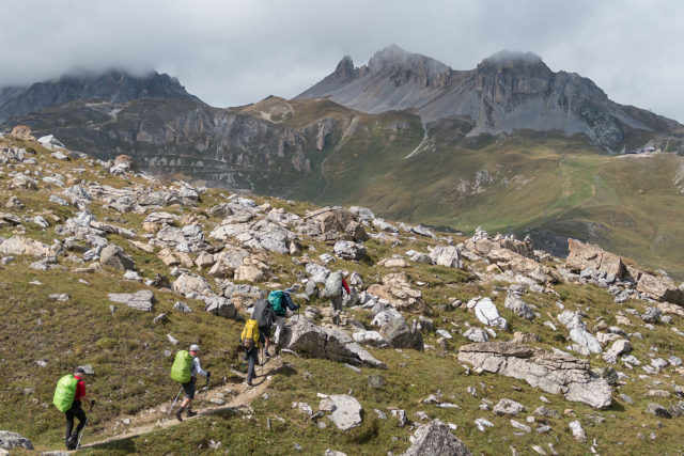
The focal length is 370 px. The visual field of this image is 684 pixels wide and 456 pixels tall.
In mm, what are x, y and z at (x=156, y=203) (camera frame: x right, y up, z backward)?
(-27322, 3622, -55062)

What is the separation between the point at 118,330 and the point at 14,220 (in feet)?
74.5

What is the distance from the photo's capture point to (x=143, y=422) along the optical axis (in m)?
15.3

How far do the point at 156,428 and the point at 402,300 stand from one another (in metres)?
23.4

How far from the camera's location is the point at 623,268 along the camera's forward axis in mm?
58469

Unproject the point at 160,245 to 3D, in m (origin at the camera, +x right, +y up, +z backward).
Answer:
(-19.13, -1.81, -39.47)

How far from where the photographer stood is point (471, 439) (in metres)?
17.8

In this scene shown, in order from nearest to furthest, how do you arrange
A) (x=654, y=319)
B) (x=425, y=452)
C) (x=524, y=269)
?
(x=425, y=452), (x=654, y=319), (x=524, y=269)

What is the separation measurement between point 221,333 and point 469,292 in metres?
27.8

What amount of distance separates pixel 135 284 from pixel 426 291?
2657 cm

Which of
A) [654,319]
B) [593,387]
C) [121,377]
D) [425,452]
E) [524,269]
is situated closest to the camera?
[425,452]

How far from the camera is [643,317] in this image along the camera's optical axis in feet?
137

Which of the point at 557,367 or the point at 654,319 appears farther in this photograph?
the point at 654,319

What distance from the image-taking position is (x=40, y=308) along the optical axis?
786 inches

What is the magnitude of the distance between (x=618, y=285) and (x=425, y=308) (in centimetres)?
3948

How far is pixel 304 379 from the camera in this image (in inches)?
759

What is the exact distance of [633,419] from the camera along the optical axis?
870 inches

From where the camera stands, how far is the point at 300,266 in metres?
39.8

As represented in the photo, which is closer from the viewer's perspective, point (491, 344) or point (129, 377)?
point (129, 377)

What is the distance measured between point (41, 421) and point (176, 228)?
109 ft

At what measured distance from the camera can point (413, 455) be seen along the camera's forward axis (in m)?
14.3

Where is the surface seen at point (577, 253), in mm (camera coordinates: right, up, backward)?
(40143, -4369, -63656)
